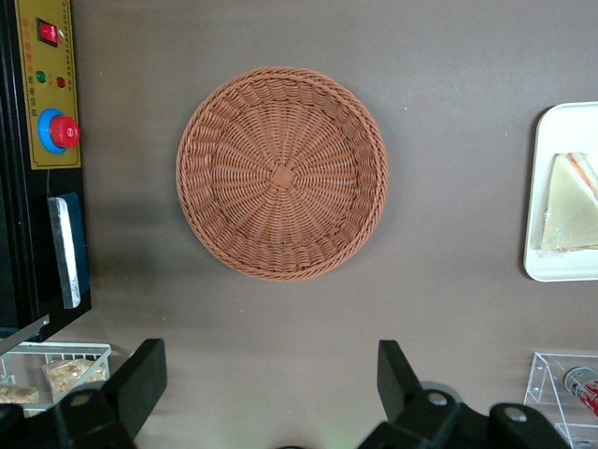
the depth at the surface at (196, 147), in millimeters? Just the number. 510
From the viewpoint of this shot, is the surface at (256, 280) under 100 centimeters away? Yep.
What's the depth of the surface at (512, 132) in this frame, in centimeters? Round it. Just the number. 52
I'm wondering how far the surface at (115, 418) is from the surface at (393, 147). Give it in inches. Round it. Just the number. 20
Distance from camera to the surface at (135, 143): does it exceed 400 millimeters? Yep.
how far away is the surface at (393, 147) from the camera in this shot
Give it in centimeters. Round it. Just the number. 53
